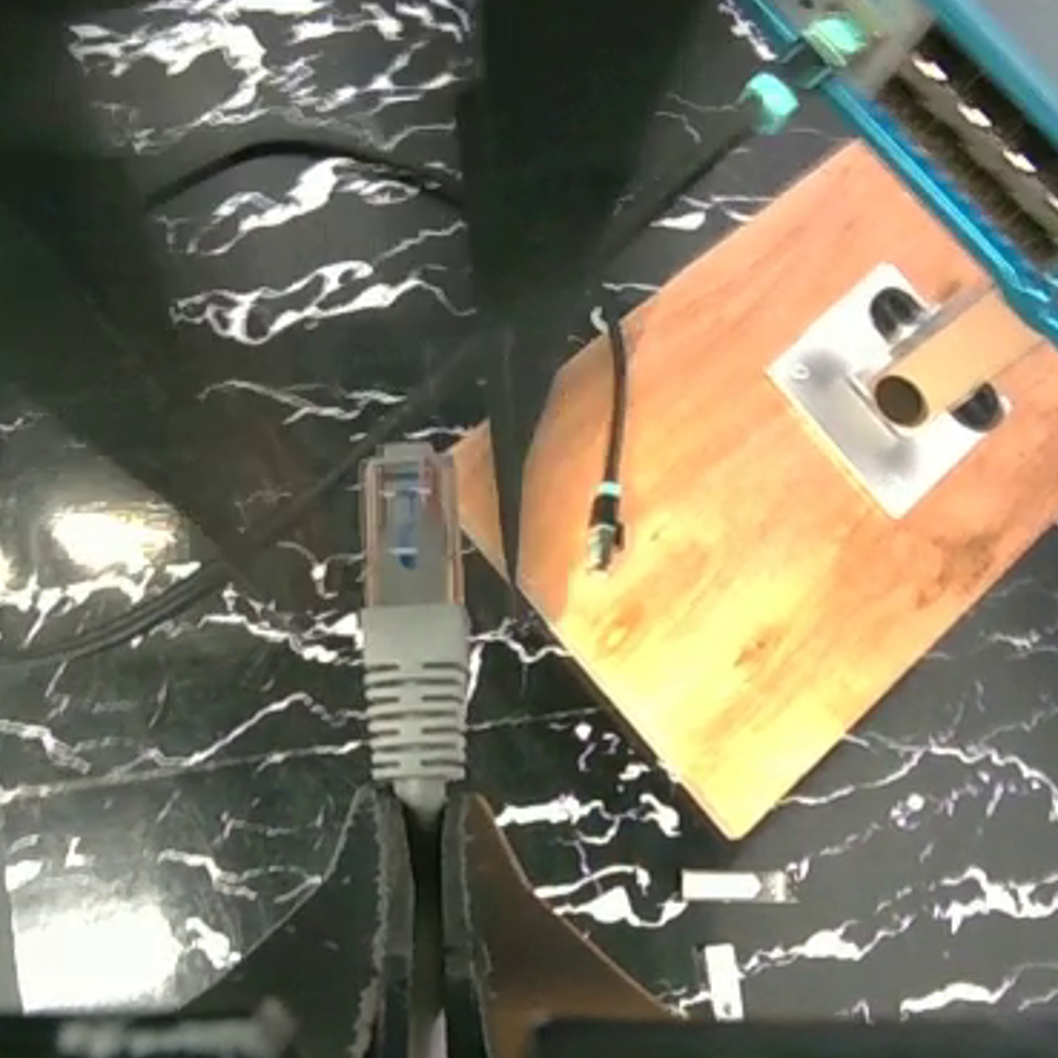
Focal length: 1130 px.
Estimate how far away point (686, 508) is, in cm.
53.5
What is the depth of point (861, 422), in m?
0.561
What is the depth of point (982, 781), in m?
0.558
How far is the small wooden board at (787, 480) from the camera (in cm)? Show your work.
True size ≈ 21.8 cm
Edges: (634, 315), (936, 641)
Size in the image = √((936 - 634)² + (641 - 315)²) = 444 px
Distance from the camera = focal length · true size / size in the image = 1130 · 21.8 / 444 = 55.5 cm
